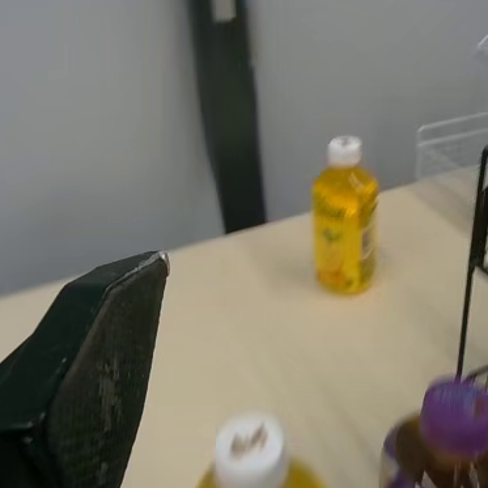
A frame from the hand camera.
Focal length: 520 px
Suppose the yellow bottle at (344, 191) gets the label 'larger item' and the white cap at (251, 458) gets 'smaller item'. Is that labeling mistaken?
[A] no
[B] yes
A
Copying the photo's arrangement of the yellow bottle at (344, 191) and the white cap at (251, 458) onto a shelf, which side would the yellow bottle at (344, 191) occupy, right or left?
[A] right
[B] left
A
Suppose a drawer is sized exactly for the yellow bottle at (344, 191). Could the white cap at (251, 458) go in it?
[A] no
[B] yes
B
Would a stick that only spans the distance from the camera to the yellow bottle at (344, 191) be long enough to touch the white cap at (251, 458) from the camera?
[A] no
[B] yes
B
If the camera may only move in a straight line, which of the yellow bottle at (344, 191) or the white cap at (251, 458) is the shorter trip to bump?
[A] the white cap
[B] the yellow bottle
A
